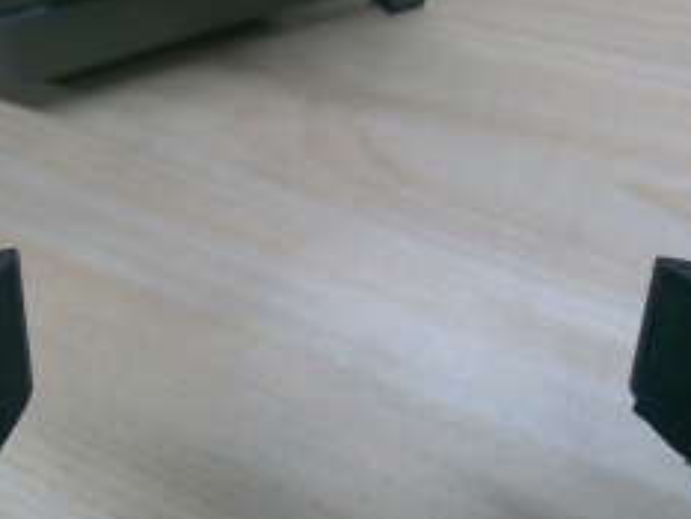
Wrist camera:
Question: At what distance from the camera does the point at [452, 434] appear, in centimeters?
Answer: 7.7

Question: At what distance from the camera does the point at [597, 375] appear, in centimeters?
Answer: 8.2

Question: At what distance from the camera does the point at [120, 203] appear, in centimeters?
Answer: 9.5

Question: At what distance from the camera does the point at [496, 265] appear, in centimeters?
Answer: 9.1

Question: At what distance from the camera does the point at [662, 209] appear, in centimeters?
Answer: 9.8

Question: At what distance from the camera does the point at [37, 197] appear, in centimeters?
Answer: 9.6

